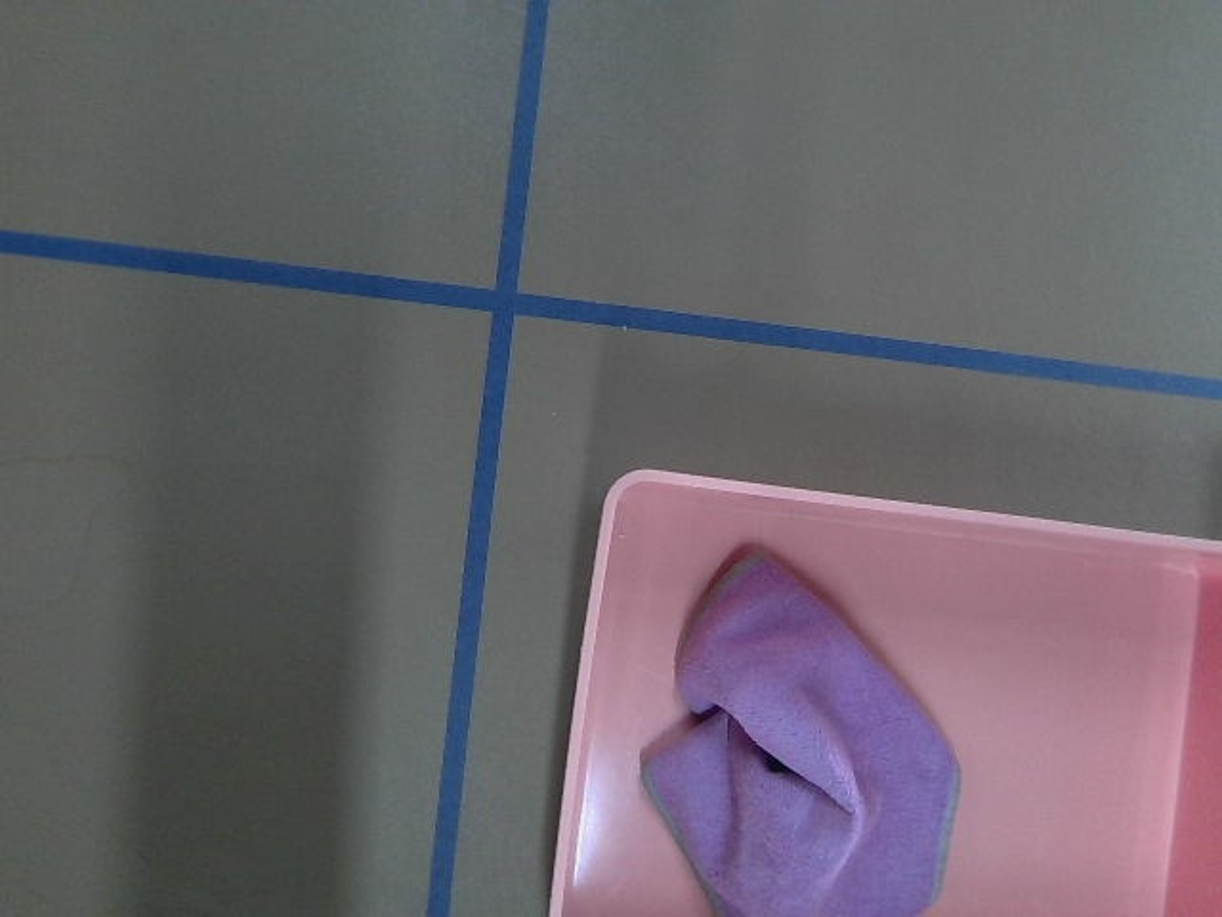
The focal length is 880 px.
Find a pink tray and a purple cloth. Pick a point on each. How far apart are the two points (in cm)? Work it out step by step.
Pink tray: at (1058, 644), depth ~ 43.0 cm
Purple cloth: at (808, 793), depth ~ 35.5 cm
Gap in the image plane ~ 14.5 cm
Depth gap = 43.0 - 35.5 = 7.5 cm
Distance = sqrt(gap in the image plane**2 + depth gap**2) = sqrt(14.5**2 + 7.5**2) = 16.3 cm
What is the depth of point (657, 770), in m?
0.401
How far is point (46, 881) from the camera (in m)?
0.383
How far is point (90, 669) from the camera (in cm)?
38.6
